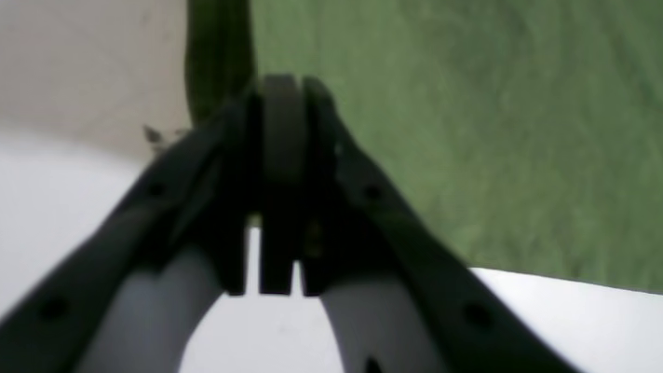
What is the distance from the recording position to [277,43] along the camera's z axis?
17.9 centimetres

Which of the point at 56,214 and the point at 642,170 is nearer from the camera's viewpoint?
the point at 56,214

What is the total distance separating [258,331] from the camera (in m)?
0.191

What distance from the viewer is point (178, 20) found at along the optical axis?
0.548 ft

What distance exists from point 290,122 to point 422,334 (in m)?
0.050

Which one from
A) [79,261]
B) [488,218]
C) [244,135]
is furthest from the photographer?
[488,218]

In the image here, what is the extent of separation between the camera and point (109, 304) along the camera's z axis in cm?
6.1

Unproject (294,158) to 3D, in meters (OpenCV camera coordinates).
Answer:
(-0.007, -0.005, 0.096)

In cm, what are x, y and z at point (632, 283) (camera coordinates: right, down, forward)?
(14.1, 4.5, 26.2)

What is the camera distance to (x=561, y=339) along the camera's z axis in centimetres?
24.9

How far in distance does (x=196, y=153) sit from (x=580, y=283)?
0.708 ft

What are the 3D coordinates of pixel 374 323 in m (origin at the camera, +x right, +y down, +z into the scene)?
(0.006, 0.021, 0.082)

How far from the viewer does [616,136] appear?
25.3cm

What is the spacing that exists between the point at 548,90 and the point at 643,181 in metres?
0.071

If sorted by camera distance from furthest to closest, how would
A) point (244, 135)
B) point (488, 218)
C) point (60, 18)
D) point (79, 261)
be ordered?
point (488, 218) > point (60, 18) > point (244, 135) > point (79, 261)

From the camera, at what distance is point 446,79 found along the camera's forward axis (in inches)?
8.33

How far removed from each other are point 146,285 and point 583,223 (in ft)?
0.741

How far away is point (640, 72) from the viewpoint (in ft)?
0.839

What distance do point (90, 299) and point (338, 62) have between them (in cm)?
14.7

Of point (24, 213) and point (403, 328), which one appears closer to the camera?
point (403, 328)

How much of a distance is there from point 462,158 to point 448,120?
0.017m

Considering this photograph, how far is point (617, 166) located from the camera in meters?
0.255

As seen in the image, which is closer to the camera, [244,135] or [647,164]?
[244,135]
